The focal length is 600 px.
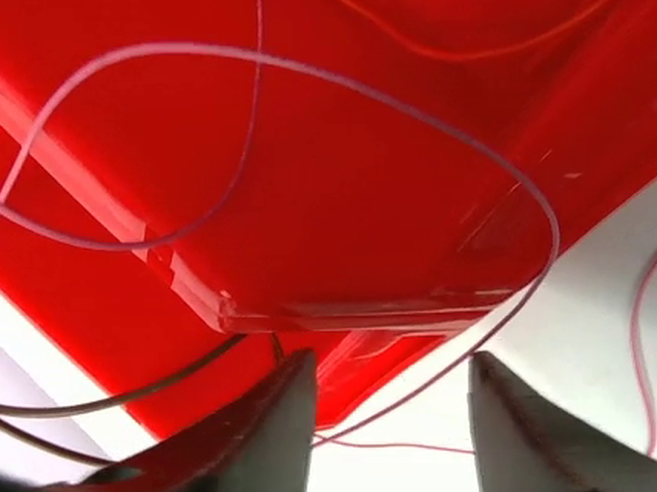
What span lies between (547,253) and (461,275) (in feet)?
0.058

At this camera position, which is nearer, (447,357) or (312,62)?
(312,62)

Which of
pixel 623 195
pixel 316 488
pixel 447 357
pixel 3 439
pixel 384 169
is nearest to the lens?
pixel 623 195

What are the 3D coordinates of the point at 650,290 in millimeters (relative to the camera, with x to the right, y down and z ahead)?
(80, 11, 141)

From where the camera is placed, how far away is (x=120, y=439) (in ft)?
2.200

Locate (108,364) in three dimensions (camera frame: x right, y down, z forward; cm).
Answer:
(-7.5, 4.1, 21.3)

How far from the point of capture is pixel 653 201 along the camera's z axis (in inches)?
5.07

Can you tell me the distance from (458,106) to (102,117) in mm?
76

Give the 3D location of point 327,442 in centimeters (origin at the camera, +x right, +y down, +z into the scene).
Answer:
(0.0, 10.6, 31.9)

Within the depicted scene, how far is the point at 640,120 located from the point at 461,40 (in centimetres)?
5.7

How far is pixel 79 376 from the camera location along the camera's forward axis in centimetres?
62.4

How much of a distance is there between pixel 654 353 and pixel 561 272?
3.3cm

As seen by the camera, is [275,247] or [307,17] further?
[307,17]

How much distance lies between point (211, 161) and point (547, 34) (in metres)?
0.071

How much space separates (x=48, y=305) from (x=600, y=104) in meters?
0.194

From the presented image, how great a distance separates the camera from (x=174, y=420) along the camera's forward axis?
0.687 ft

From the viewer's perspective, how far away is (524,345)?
0.181 metres

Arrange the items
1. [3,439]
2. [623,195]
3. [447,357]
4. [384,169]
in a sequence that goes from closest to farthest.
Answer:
[623,195], [384,169], [447,357], [3,439]

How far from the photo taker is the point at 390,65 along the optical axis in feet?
0.463

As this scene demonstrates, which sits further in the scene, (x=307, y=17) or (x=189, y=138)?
(x=307, y=17)

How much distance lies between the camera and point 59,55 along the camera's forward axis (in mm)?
118

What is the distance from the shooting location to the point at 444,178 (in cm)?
12.6

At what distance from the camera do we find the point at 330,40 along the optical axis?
139 mm
